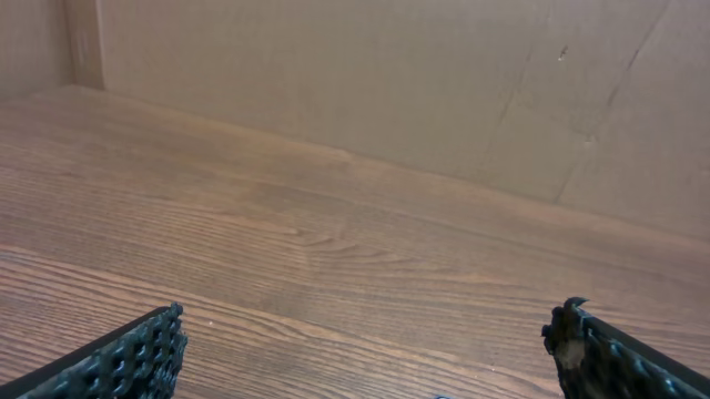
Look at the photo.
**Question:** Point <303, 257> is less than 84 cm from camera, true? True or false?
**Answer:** true

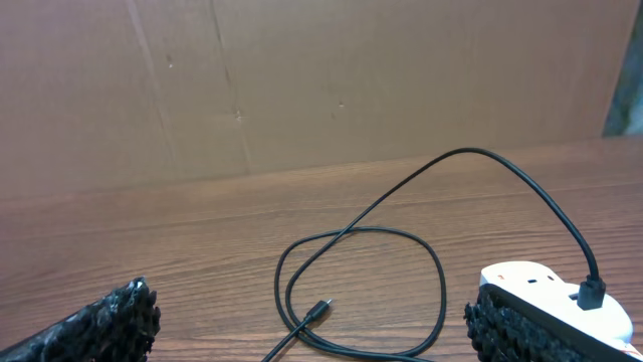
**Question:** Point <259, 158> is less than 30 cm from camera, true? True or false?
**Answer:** false

